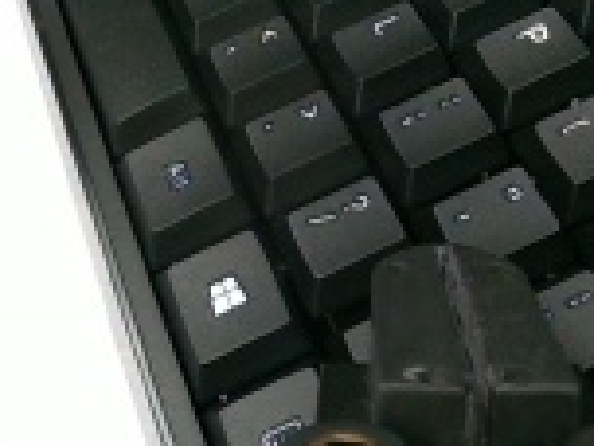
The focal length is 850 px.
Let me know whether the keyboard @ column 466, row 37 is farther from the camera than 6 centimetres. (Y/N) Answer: Y
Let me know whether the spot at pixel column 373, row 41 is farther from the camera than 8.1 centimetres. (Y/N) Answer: Y
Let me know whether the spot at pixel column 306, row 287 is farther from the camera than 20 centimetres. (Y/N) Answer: N
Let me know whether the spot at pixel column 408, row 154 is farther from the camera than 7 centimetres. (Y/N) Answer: Y
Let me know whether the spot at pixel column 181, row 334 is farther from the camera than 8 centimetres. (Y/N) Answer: Y
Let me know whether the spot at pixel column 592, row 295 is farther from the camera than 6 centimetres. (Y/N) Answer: Y
